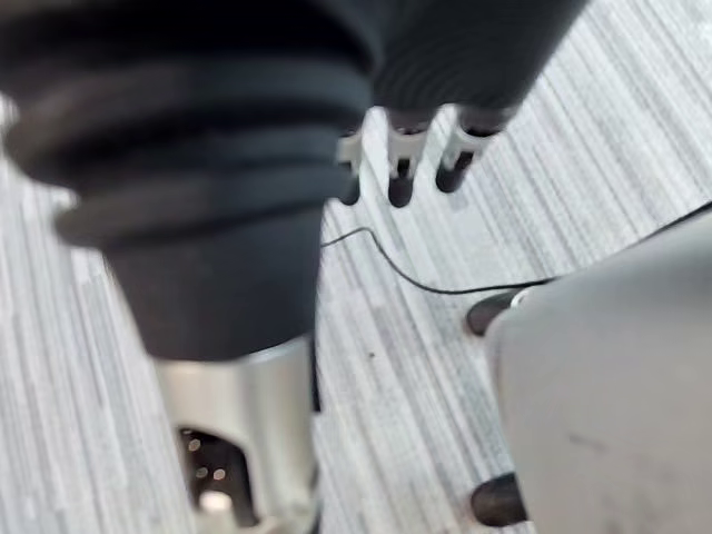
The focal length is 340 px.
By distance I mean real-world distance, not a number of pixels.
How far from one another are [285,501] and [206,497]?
0.069 ft

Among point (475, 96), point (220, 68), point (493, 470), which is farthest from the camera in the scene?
point (493, 470)

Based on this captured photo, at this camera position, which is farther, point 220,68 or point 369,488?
point 369,488

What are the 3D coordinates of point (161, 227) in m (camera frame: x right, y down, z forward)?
(-0.039, -0.011, 0.070)

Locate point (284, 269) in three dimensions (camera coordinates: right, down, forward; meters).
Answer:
(-0.014, -0.002, 0.076)

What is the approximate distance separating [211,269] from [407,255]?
20.89 inches

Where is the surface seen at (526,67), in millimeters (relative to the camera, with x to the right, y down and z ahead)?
(33, -40, 62)

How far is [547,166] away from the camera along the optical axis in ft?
1.781

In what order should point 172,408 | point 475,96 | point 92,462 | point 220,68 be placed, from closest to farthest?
1. point 220,68
2. point 475,96
3. point 172,408
4. point 92,462

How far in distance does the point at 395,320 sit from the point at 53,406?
2.895ft

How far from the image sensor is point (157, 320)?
0.086 meters

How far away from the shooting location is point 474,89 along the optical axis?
2.67 inches

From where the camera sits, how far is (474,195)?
0.568 m

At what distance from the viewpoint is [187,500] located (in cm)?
66.5

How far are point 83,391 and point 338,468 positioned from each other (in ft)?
2.145

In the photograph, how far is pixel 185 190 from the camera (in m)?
0.067

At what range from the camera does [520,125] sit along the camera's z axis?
0.567 metres

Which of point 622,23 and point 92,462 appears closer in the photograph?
point 622,23

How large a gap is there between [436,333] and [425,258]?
128mm

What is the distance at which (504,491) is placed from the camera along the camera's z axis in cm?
47.3

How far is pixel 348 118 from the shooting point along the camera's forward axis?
0.051m

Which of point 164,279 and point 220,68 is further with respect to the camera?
point 164,279

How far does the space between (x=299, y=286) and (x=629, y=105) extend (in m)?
0.704
